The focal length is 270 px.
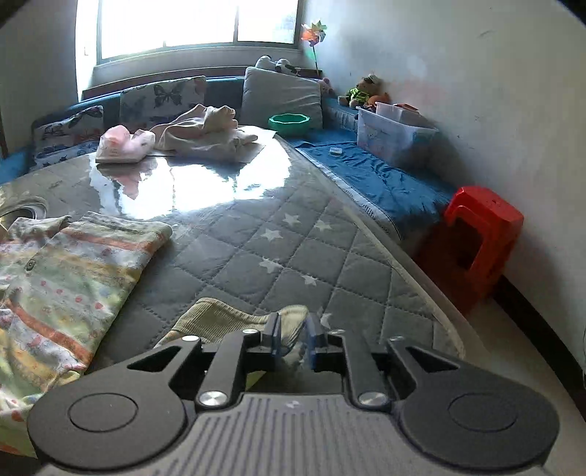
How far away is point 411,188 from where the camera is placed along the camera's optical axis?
1143 millimetres

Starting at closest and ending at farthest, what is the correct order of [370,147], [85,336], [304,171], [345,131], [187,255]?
[85,336] → [187,255] → [304,171] → [370,147] → [345,131]

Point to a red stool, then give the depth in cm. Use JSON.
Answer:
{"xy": [476, 234], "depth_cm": 93.9}

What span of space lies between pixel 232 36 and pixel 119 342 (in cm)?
294.5

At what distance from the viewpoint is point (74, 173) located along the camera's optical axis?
1.374ft

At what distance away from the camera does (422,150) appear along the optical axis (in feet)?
4.245

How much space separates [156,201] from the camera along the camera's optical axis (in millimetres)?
339

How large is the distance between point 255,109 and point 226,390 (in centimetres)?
195.9

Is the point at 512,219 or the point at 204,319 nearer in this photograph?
the point at 204,319

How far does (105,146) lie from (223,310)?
1.618 ft

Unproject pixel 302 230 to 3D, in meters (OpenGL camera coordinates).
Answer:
(0.011, 0.026, -0.310)

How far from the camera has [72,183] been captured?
1.253ft

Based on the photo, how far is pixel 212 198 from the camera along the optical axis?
350 mm

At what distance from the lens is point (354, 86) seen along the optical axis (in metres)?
1.781

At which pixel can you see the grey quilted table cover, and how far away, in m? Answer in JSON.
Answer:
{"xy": [285, 249], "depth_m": 0.281}

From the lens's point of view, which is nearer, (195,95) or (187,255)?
(187,255)

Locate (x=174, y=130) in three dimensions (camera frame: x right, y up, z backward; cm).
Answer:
(-24.0, 25.1, -47.8)

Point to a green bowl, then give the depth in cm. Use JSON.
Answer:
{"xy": [289, 123], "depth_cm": 151.8}

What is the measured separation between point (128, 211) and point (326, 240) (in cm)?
26.4

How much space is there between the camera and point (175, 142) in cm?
46.3

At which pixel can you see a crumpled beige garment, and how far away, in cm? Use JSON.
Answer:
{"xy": [204, 132], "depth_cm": 49.3}

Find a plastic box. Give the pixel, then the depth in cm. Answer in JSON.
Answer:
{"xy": [392, 136], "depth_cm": 128.4}
